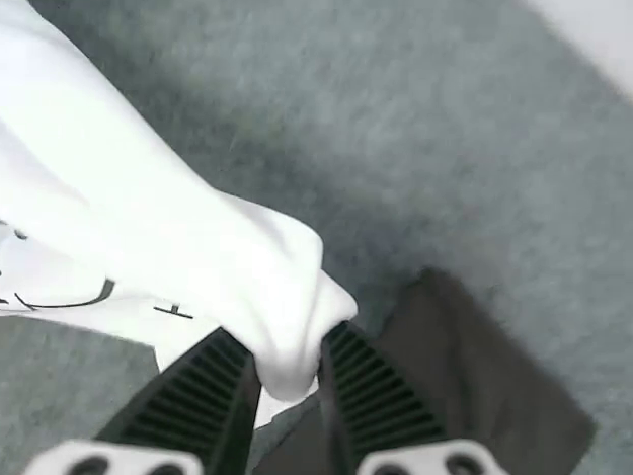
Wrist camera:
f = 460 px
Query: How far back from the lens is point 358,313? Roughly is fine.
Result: About 305 millimeters
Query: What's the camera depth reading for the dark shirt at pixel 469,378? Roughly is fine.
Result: About 284 millimeters
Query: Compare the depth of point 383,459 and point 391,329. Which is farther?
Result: Point 391,329
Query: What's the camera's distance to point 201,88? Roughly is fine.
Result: About 287 millimeters
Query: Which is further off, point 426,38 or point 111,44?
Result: Point 426,38
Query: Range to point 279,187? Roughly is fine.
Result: About 297 millimeters
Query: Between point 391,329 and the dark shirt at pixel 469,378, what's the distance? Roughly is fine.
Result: About 59 millimeters
